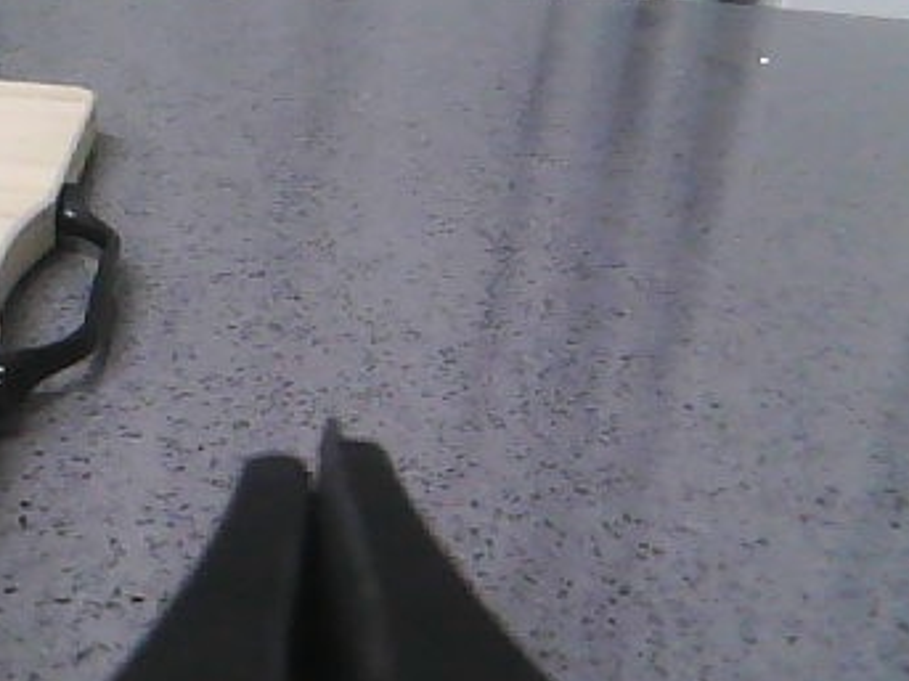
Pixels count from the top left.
In the gripper's forward direction, the gap from the tips to the black handle near (17, 369) measures 15.7 cm.
The black handle near (17, 369) is positioned to the gripper's left.
